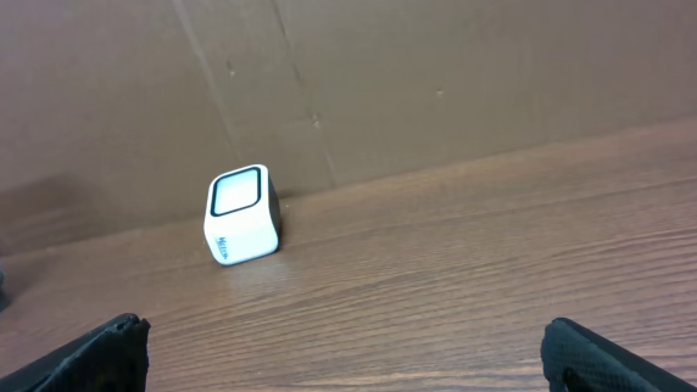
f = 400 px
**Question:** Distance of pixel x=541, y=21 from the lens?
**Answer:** 0.512 metres.

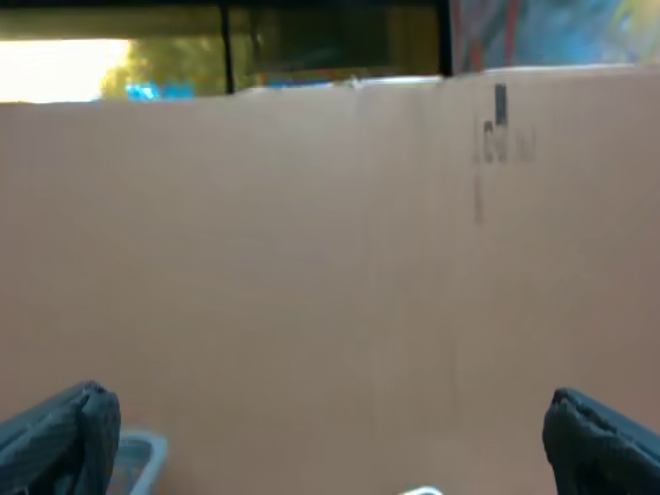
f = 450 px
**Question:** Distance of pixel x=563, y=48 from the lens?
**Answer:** 2.442 metres.

